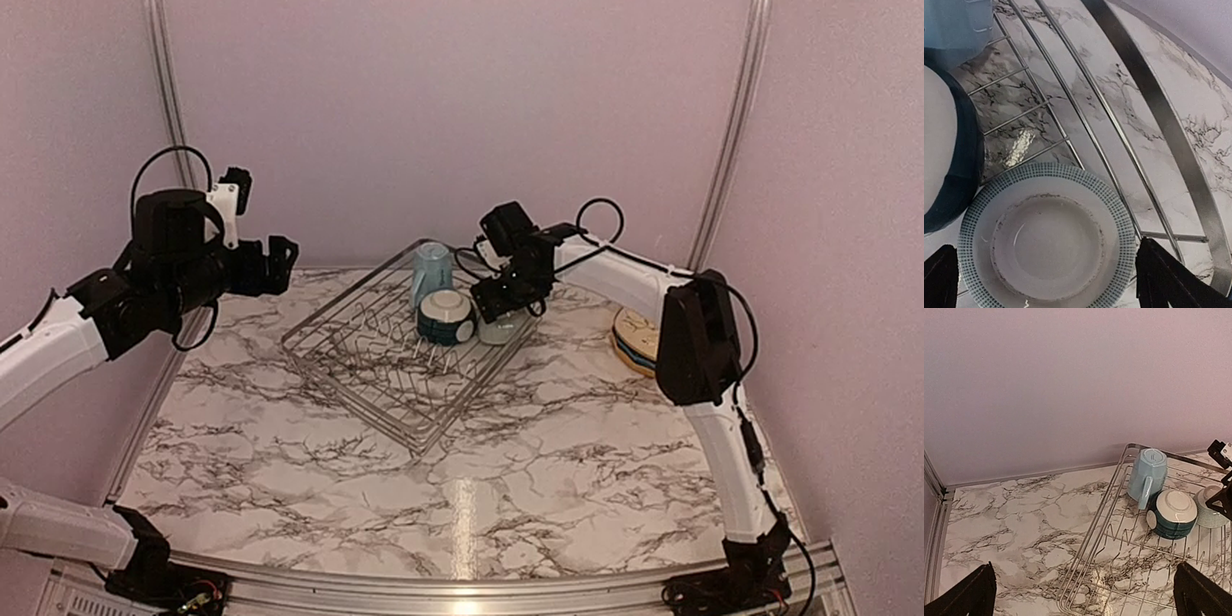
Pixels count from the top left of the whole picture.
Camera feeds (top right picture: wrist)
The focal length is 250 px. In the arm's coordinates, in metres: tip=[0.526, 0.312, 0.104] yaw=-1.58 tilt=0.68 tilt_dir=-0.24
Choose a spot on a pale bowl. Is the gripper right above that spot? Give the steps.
Pale bowl: pixel (1048, 236)
Spot straight below the gripper: (1045, 258)
Offset right in the image ≈ 0.002 m
Offset up in the image ≈ 0.010 m
Image right, in the arm's axes = (cos(yaw), sin(yaw)) = (cos(-1.58), sin(-1.58)) = (-0.009, -1.000)
Image up, in the arm's axes = (-sin(yaw), cos(yaw)) = (1.000, -0.009)
Move = offset right × image right + offset up × image up = 0.002 × (-0.009, -1.000) + 0.010 × (1.000, -0.009) = (0.010, -0.002) m
Goal = tip + move = (0.526, 0.312) + (0.010, -0.002) = (0.536, 0.310) m
Distance to move = √(0.010² + (-0.002)²) = 0.010 m
Lined up (within 0.02 m)? 0.010 < 0.02, so yes
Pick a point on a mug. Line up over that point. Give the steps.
Mug: pixel (928, 6)
Spot straight below the gripper: (1045, 258)
Offset right in the image ≈ -0.056 m
Offset up in the image ≈ 0.110 m
Image right, in the arm's axes = (cos(yaw), sin(yaw)) = (cos(-1.58), sin(-1.58)) = (-0.009, -1.000)
Image up, in the arm's axes = (-sin(yaw), cos(yaw)) = (1.000, -0.009)
Move = offset right × image right + offset up × image up = -0.056 × (-0.009, -1.000) + 0.110 × (1.000, -0.009) = (0.111, 0.055) m
Goal = tip + move = (0.526, 0.312) + (0.111, 0.055) = (0.637, 0.367) m
Distance to move = √(0.111² + 0.055²) = 0.124 m
Lined up before moving (within 0.02 m)? 0.124 ≥ 0.02, so no
